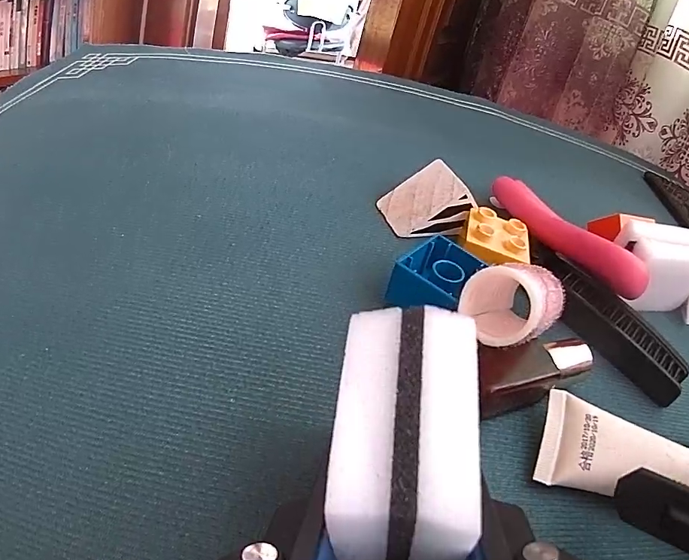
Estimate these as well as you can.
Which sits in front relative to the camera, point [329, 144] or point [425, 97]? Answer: point [329, 144]
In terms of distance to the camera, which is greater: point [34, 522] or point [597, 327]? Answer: point [597, 327]
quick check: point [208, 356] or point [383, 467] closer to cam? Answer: point [383, 467]
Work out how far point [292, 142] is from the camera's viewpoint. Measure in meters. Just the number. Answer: 0.290
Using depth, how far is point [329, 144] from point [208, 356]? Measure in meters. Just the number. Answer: 0.189
